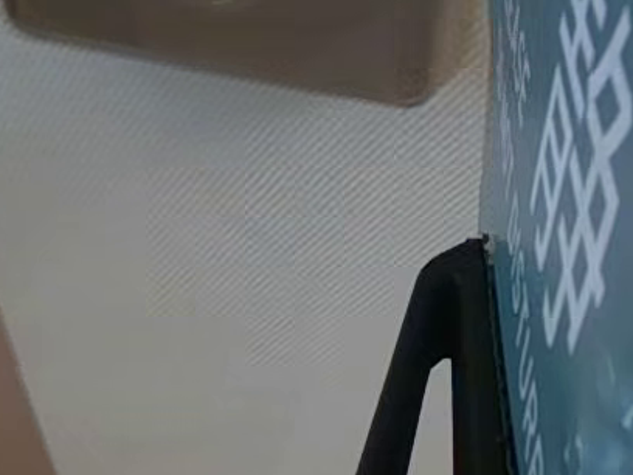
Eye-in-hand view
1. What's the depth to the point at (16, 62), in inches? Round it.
8in.
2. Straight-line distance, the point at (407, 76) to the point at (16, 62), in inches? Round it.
3in.
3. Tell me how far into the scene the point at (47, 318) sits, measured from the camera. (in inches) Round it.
10in.
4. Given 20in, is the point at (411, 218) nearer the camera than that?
Yes.
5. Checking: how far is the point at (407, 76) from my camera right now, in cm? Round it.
16cm.
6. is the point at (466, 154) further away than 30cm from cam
No.
